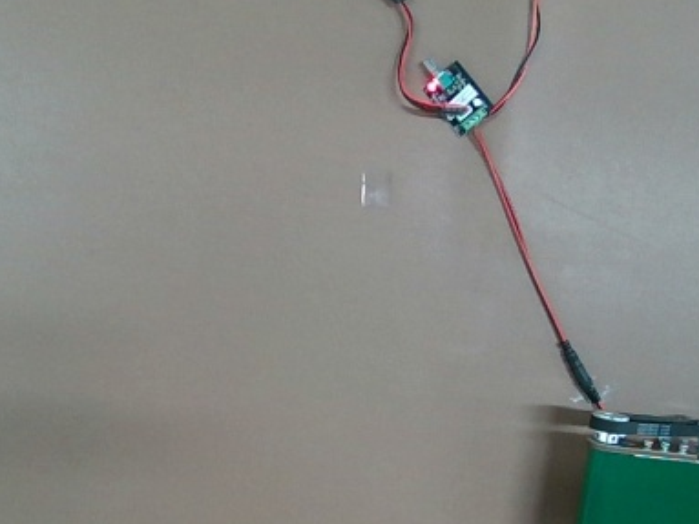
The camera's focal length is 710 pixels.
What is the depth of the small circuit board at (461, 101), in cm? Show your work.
Actual size ~ 5.8 cm
Endpoints: (433, 64), (477, 122)
Apparent size = sqrt((477 - 433)**2 + (122 - 64)**2) = 73 px
Distance from the camera = focal length * actual size / apparent size = 710 * 5.8 / 73 = 56.4 cm
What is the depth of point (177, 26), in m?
0.552
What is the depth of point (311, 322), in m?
0.585
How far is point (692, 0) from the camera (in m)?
0.567
